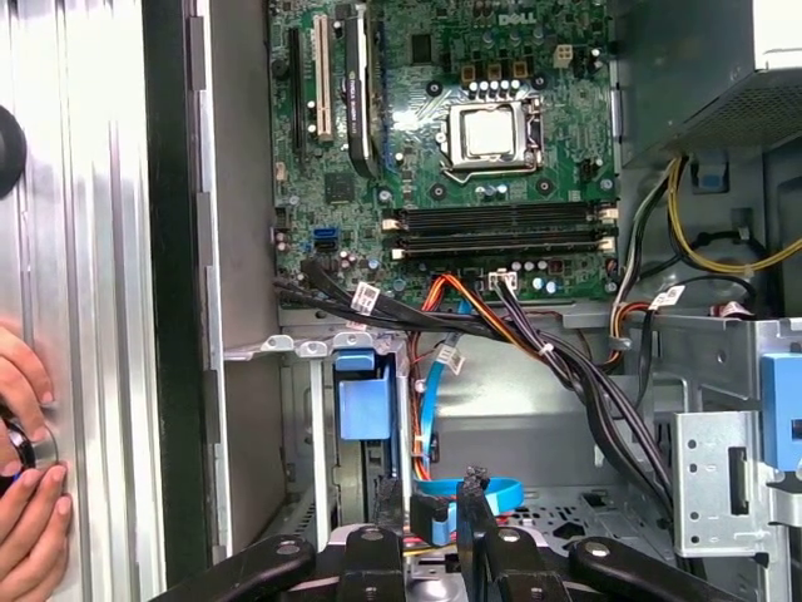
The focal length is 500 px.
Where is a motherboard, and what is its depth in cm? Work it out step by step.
Location: (441, 134)
Opposite edges: (273, 151), (612, 151)
Span in pixels = 612 - 273 = 339 px
Real span ≈ 24.3 cm
Depth = focal length × real span / span in pixels = 500 × 24.3 / 339 = 35.8 cm
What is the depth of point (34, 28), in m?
0.40
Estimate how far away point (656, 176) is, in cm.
35.4
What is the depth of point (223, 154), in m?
0.27
